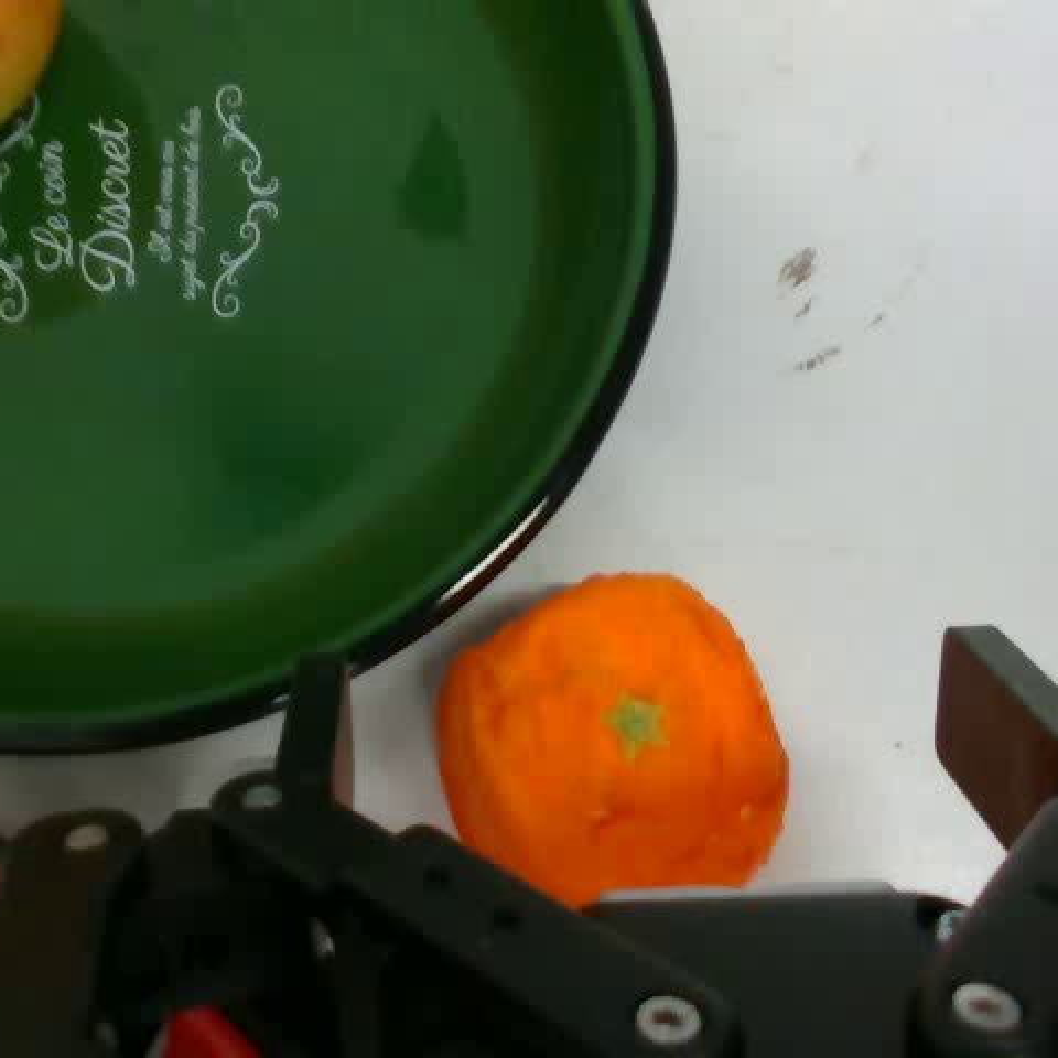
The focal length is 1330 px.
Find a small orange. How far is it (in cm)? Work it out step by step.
Position in the image: (611, 739)
Endpoints: (437, 759), (772, 717)
Size in pixels = sqrt((772 - 437)^2 + (759 - 717)^2) = 338 px
Real size: about 5.5 cm
Depth = focal length * real size / size in pixels = 1330 * 5.5 / 338 = 21.6 cm
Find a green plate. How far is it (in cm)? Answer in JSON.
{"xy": [272, 441], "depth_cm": 26.4}
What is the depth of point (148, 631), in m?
0.251
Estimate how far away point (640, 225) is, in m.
0.245
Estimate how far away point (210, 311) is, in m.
0.271
